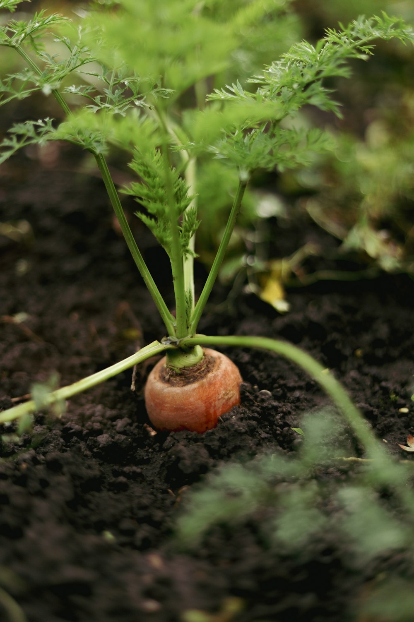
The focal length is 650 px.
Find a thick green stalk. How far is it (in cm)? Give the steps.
Pixel: (118, 212)
Endpoints: (18, 45), (173, 334)
Size in the image = sqrt((173 - 18)**2 + (334 - 45)**2) = 328 px
Real size ~ 13.0 cm
Distance = focal length * real size / size in the image = 650 * 13.0 / 328 = 25.8 cm
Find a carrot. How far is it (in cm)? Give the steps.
Pixel: (191, 393)
Endpoints: (147, 410), (240, 375)
Size in the image = sqrt((240 - 147)**2 + (410 - 375)**2) = 99 px
Real size ~ 4.0 cm
Distance = focal length * real size / size in the image = 650 * 4.0 / 99 = 26.3 cm
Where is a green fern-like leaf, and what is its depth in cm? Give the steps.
Pixel: (160, 201)
Endpoints: (138, 152), (187, 253)
Size in the image = sqrt((187 - 138)**2 + (253 - 152)**2) = 112 px
Real size ~ 4.2 cm
Distance = focal length * real size / size in the image = 650 * 4.2 / 112 = 24.4 cm
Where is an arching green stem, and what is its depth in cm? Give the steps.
Pixel: (312, 372)
Endpoints: (196, 335), (381, 452)
Size in the image = sqrt((381 - 196)**2 + (452 - 335)**2) = 219 px
Real size ~ 7.7 cm
Distance = focal length * real size / size in the image = 650 * 7.7 / 219 = 22.9 cm
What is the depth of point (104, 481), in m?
0.243
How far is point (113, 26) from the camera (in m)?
0.200
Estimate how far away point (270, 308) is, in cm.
33.3
